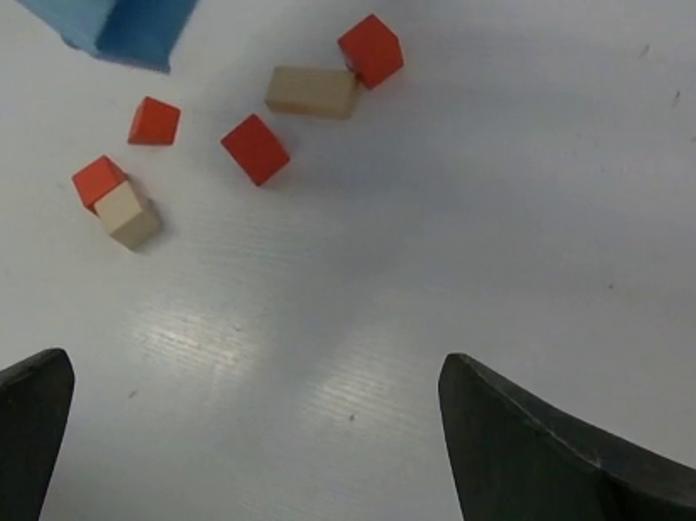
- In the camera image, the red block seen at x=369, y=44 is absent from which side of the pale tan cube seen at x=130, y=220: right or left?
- Left.
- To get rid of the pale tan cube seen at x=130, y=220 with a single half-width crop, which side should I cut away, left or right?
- Left.
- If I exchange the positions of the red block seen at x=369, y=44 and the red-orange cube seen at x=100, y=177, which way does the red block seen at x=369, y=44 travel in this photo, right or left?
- Left.
